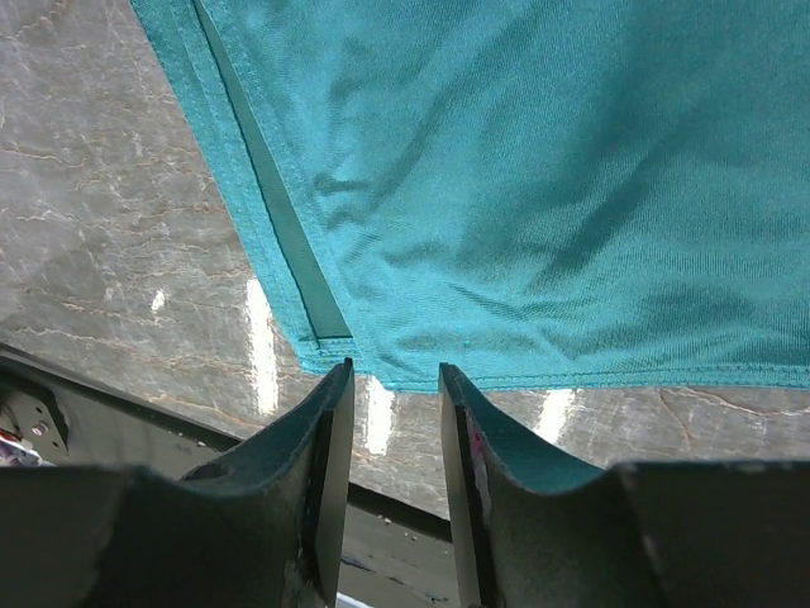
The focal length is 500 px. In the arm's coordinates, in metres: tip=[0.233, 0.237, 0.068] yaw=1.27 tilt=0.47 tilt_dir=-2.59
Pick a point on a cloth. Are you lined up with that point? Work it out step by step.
Cloth: at (527, 193)
Spot straight below the gripper: (447, 287)
Offset right in the image ≈ 0.026 m
Offset up in the image ≈ 0.041 m
Image right, in the arm's axes = (cos(yaw), sin(yaw)) = (cos(1.27), sin(1.27)) = (0.296, 0.955)
Image up, in the arm's axes = (-sin(yaw), cos(yaw)) = (-0.955, 0.296)
Move = offset right × image right + offset up × image up = 0.026 × (0.296, 0.955) + 0.041 × (-0.955, 0.296) = (-0.031, 0.037) m
Goal = tip + move = (0.233, 0.237) + (-0.031, 0.037) = (0.202, 0.274) m
Distance to move = √((-0.031)² + 0.037²) = 0.048 m
Lined up (within 0.02 m)? 0.048 ≥ 0.02, so no
